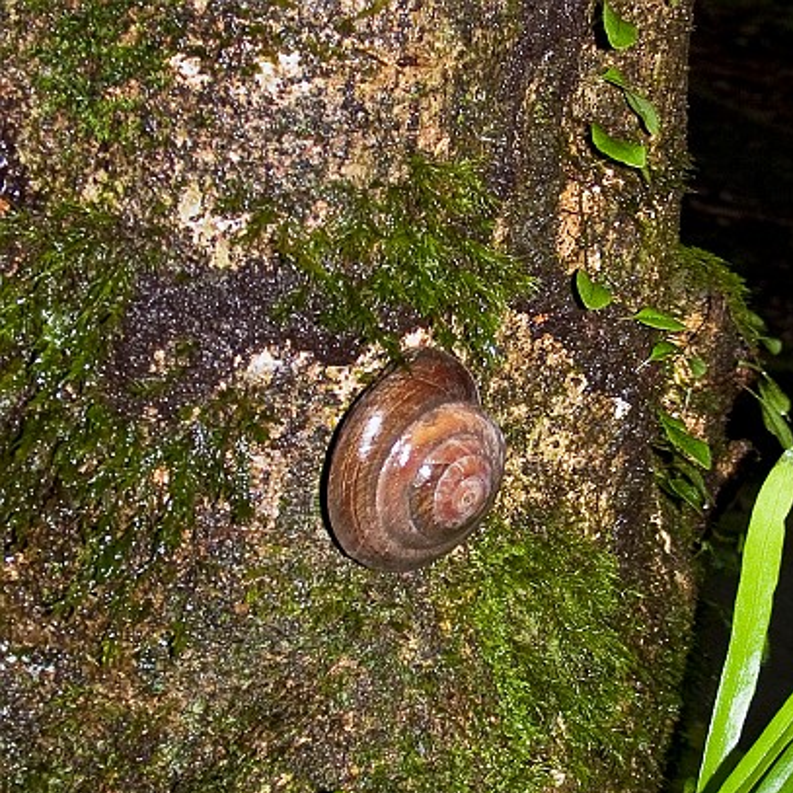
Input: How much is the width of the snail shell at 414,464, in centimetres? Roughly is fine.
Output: Approx. 4 centimetres.
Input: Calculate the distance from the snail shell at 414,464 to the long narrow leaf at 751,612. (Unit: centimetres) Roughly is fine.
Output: Approx. 10 centimetres.
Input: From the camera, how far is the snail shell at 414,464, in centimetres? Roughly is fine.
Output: Approx. 52 centimetres.
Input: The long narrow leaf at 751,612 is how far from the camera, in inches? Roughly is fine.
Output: Approx. 21 inches.
